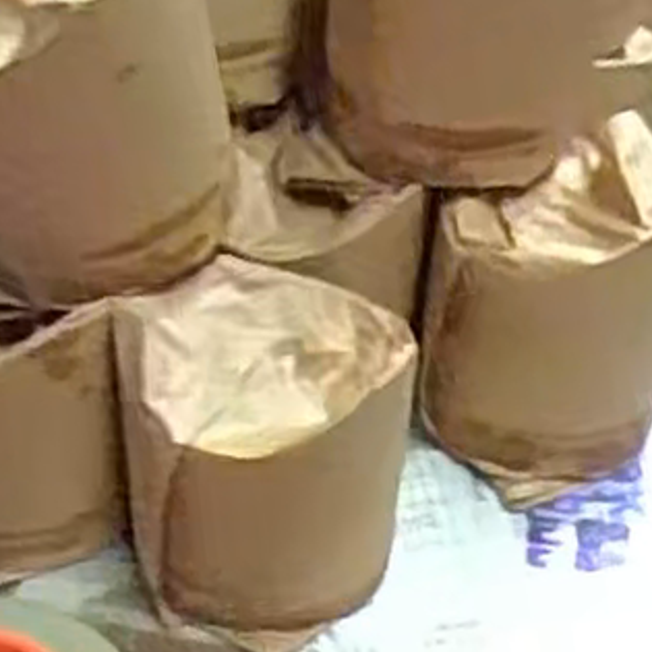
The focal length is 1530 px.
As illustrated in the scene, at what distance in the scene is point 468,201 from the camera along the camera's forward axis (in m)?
0.604

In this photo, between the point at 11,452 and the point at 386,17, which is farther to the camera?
the point at 386,17

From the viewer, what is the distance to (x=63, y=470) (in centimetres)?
56.7

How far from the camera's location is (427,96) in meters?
0.784

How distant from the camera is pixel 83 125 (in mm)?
506

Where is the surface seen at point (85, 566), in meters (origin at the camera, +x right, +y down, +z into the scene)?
(-0.095, 0.094, 0.595)

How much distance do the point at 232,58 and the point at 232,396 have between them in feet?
0.519

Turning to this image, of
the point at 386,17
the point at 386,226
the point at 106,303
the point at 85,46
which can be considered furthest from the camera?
the point at 386,17

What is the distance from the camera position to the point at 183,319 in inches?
21.59

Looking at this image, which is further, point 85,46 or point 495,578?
point 495,578

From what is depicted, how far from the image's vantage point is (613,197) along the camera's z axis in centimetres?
61.3

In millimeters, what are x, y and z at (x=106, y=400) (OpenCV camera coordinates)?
(-79, 27, 549)

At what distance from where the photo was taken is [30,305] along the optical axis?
0.569 m

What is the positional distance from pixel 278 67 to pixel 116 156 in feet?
0.435

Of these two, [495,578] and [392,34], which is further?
[392,34]

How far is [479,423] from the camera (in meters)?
0.626

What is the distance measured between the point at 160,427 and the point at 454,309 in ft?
0.461

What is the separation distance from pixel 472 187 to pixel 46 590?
0.756ft

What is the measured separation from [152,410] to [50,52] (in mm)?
122

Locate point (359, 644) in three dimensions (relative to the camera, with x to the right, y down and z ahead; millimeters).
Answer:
(13, 119, 564)

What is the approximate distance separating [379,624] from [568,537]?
0.095m

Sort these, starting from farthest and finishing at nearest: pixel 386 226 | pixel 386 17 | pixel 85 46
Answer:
1. pixel 386 17
2. pixel 386 226
3. pixel 85 46

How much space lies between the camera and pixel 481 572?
599 mm
